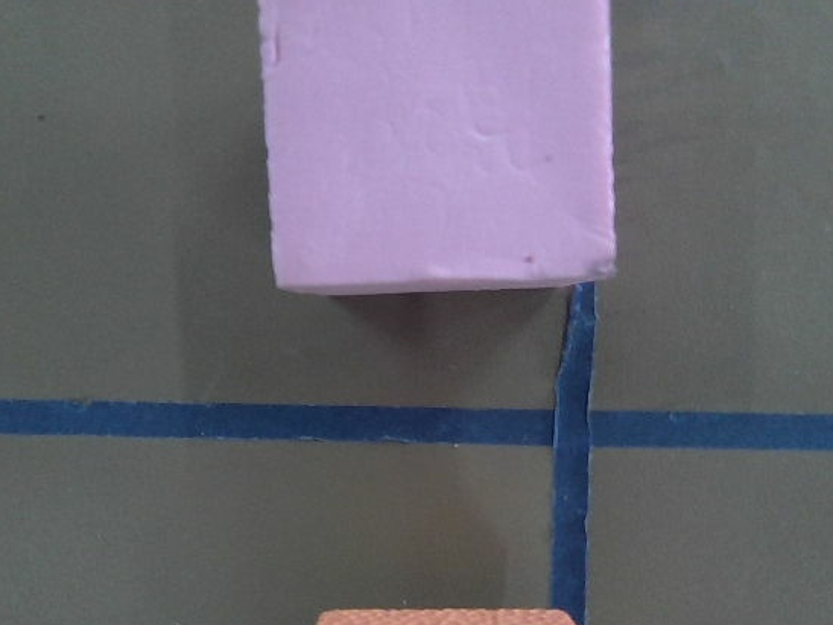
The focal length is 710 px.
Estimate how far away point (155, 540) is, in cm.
19.2
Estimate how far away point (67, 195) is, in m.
0.187
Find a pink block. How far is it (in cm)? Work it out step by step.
Pixel: (438, 126)
Edges: (267, 146), (609, 137)
Apparent size = sqrt((609 - 267)^2 + (146 - 137)^2) = 342 px
True size ≈ 6.0 cm
Depth = focal length * true size / apparent size = 710 * 6.0 / 342 = 12.5 cm
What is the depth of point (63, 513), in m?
0.192
